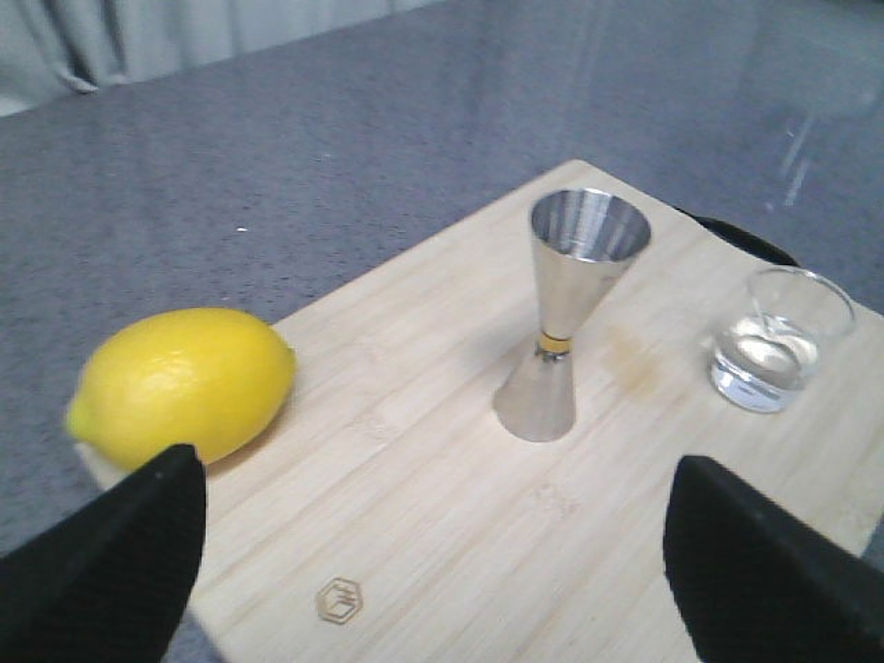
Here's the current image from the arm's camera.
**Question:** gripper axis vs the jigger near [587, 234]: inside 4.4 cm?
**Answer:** No

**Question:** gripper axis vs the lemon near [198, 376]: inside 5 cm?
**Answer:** No

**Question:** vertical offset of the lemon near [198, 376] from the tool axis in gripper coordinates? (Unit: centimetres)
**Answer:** It's 4.5 cm down.

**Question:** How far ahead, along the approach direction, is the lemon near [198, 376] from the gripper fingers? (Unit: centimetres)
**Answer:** Approx. 13.7 cm.

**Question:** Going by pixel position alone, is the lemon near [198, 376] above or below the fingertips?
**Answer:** In the image, the lemon near [198, 376] is above the fingertips.

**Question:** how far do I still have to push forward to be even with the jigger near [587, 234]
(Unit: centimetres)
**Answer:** Still 16.7 cm.

